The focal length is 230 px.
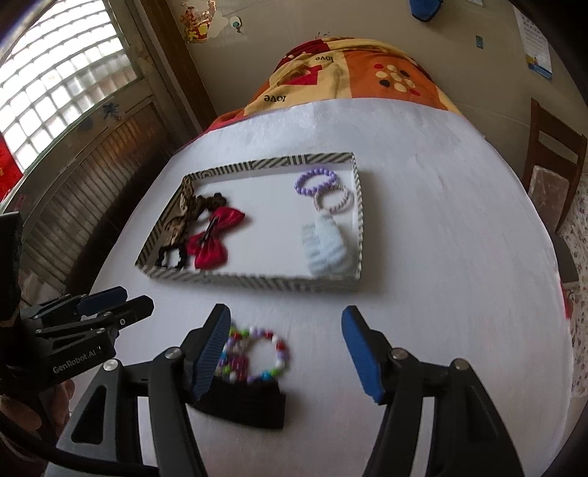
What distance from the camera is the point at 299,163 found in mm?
363

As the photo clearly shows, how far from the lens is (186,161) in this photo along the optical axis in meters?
0.51

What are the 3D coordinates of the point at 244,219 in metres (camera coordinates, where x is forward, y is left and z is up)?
(0.342, 0.060, 0.048)

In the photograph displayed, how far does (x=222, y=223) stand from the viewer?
1.078 ft

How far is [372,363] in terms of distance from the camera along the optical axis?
7.3cm

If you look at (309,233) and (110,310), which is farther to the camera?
(309,233)

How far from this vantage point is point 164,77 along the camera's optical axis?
534 millimetres

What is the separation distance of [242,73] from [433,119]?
2.155 ft

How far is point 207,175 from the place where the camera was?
416mm

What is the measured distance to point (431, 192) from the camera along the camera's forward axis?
0.29 meters

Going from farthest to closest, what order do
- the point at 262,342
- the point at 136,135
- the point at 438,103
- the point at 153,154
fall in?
the point at 153,154, the point at 136,135, the point at 438,103, the point at 262,342

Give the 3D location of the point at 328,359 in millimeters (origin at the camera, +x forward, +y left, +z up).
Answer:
(202, -44, -107)

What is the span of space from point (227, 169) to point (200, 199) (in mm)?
85

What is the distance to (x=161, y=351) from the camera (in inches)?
9.66

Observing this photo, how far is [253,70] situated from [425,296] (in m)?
0.83

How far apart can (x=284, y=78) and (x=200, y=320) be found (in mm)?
601

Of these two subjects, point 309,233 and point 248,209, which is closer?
point 309,233
